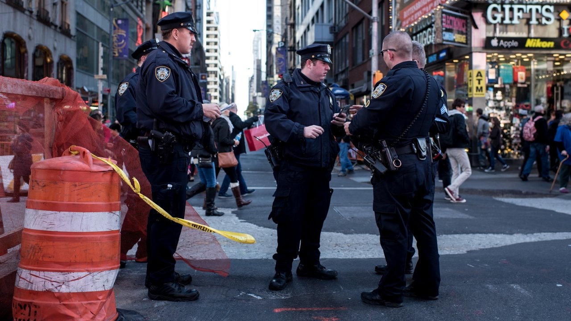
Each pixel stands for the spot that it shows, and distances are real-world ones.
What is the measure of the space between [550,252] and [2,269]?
5495 millimetres

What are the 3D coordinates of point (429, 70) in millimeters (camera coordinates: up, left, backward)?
(3751, -5973, -23359)

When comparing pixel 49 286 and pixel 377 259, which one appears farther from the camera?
pixel 377 259

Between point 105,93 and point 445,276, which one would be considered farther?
point 105,93

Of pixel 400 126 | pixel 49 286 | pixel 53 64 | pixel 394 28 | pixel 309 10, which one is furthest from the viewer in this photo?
pixel 309 10

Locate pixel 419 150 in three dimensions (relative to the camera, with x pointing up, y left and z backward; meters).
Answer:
(0.08, -1.05, -4.43)

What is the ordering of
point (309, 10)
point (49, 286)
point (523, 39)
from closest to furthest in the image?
point (49, 286) < point (523, 39) < point (309, 10)

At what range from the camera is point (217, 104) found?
15.5ft

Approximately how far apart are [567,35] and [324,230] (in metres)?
15.8

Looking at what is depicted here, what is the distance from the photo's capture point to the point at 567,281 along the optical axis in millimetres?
5031

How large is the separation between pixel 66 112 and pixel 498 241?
5.32 metres

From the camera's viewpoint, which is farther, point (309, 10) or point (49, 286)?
point (309, 10)

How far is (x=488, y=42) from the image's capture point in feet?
63.8

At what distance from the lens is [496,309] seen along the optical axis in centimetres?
429

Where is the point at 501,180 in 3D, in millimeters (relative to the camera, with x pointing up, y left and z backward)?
(-544, -5924, -15422)

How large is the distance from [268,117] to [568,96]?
59.8 feet

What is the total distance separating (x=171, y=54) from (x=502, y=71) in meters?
18.1

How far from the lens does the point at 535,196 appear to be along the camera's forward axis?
12.0 m

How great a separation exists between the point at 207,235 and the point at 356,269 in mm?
1636

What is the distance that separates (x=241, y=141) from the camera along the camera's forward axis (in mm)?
12367

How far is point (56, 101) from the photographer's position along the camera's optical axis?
13.7 feet

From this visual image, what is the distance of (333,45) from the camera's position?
45000 mm

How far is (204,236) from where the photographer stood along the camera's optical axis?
186 inches
